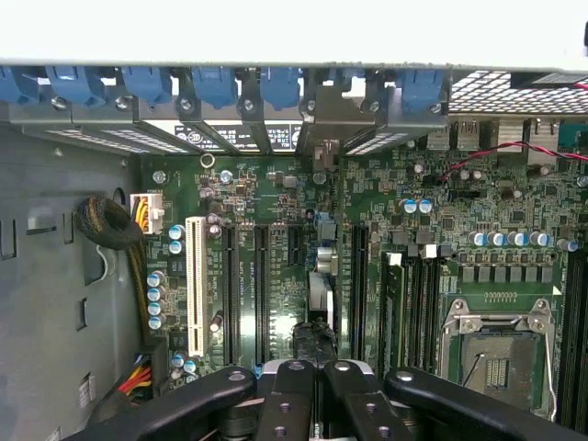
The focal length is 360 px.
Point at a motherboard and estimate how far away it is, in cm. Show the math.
Pixel: (432, 261)
Opposite edges: (148, 242), (576, 276)
Apparent span = √((576 − 148)² + (276 − 242)²) = 429 px
Real span ≈ 27.7 cm
Depth = focal length × real span ÷ apparent span = 360 × 27.7 ÷ 429 = 23.2 cm
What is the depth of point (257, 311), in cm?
23.2
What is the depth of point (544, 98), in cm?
16.1
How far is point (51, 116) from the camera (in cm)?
11.5
